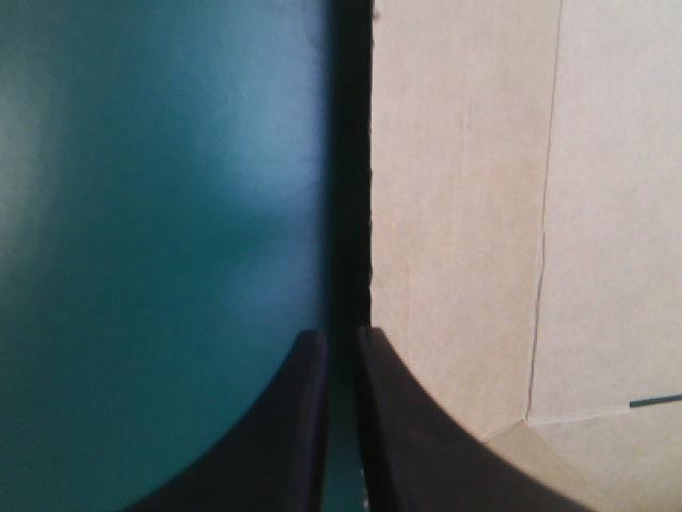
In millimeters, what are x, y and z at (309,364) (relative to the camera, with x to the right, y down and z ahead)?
(-5, 25, 98)

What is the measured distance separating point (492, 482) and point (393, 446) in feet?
0.047

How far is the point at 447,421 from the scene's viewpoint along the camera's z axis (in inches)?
3.15

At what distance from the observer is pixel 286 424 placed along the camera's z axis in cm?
7.9

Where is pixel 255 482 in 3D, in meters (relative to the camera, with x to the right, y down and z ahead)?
(-0.010, 0.030, 0.064)

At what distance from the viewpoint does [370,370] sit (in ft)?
0.313

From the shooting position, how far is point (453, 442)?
0.241 ft

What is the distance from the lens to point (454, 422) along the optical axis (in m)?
0.078

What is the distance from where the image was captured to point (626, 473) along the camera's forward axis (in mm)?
275

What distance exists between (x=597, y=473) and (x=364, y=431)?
229 mm

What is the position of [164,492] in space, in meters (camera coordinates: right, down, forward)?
(-0.020, 0.031, 0.062)

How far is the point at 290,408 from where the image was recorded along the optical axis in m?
0.083

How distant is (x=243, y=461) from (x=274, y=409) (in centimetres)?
1.4

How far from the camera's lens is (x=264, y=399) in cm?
8.7

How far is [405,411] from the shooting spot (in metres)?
0.082

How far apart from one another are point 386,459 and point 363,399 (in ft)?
0.091
